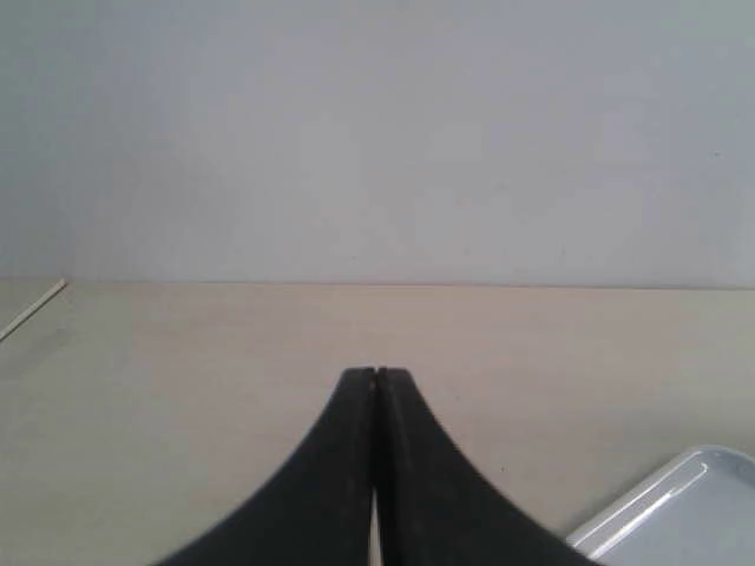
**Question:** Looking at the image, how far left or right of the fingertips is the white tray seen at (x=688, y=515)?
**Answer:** Right by 199 millimetres.

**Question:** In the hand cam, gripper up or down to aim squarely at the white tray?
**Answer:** Down.

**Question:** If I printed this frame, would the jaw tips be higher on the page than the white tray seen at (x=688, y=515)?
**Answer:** Yes.

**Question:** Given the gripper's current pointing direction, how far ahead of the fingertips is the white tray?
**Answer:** 193 millimetres.

